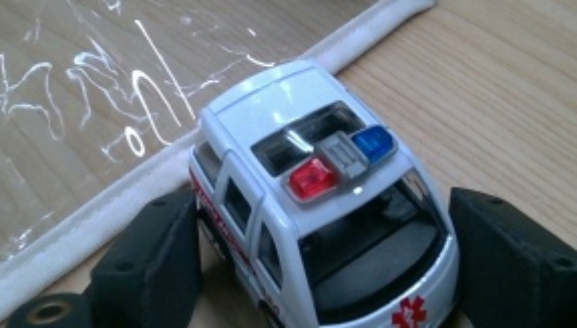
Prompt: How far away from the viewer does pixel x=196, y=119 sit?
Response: 133 millimeters.

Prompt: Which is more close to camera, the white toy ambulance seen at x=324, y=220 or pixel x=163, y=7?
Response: The white toy ambulance seen at x=324, y=220.

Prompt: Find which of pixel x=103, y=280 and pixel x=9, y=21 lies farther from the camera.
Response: Pixel x=9, y=21.

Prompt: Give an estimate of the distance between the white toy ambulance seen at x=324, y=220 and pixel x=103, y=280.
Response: 35 millimeters.

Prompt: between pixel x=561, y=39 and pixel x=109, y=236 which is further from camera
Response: Pixel x=561, y=39.

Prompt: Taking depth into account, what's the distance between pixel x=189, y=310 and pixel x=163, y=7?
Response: 120 millimeters.

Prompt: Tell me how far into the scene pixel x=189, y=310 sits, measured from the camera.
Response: 82 millimeters.

